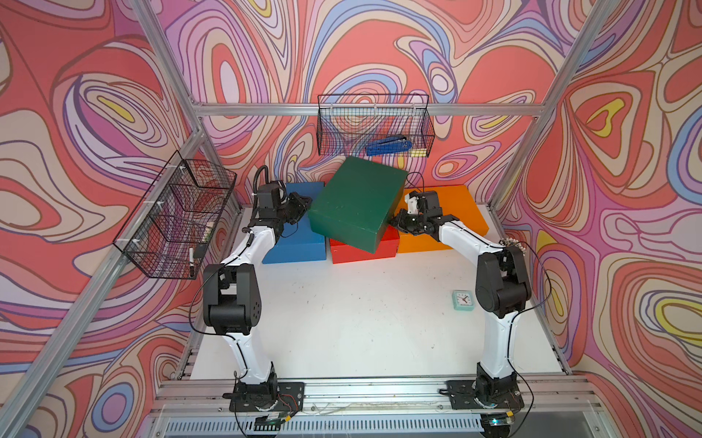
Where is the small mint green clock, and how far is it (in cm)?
(463, 302), 91.1 cm
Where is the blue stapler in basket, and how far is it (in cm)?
(390, 145), 83.1 cm
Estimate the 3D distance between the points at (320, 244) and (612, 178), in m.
0.85
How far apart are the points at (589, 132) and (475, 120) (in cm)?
33.6
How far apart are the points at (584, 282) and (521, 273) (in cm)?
38.3
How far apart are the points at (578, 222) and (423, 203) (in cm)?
45.9
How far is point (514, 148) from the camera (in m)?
1.05
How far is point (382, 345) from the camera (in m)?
0.84
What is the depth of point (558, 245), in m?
0.87
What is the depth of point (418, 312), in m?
0.91
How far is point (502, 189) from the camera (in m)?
1.18
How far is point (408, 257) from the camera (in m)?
1.05
